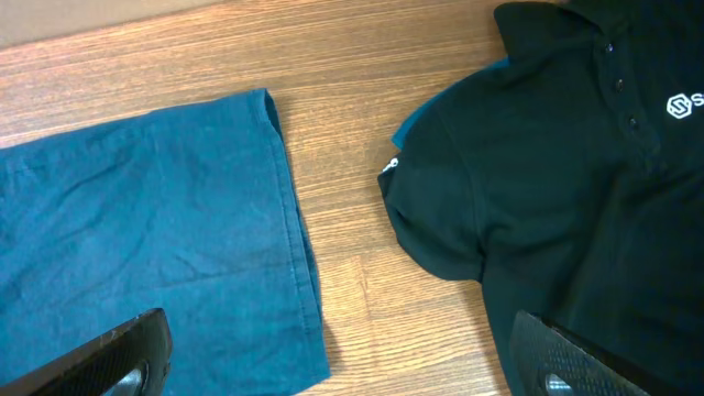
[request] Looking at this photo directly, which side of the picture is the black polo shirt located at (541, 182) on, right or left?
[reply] right
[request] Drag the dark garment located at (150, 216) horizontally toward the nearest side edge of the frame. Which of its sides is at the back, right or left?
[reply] right
